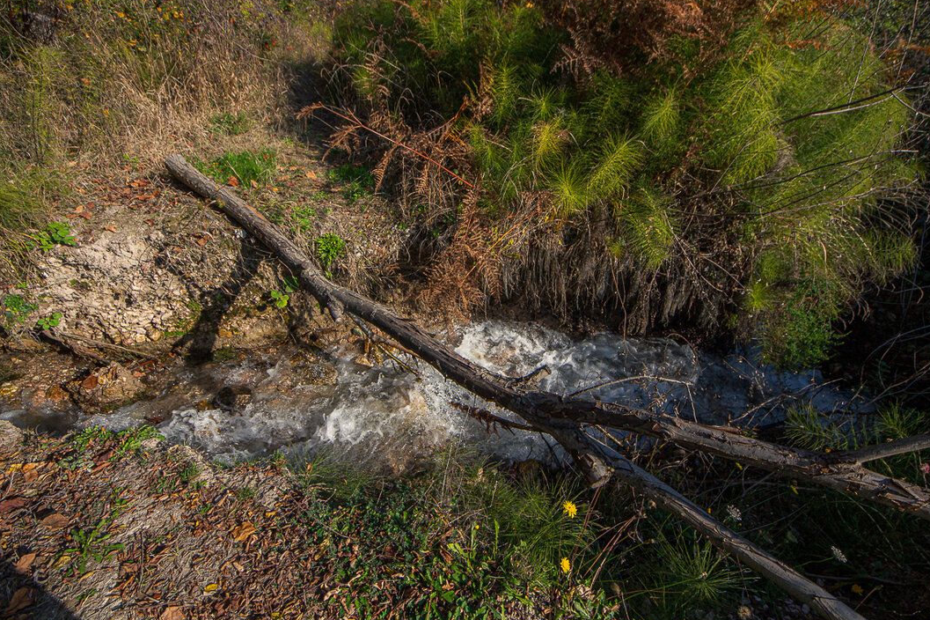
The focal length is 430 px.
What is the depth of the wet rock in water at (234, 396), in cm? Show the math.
Opposite edges: (213, 398), (251, 398)
True size ≈ 33.7 cm
Size in the image = 251 − 213 = 38 px
Distance = focal length × true size ÷ size in the image = 430 × 33.7 ÷ 38 = 381.3 cm
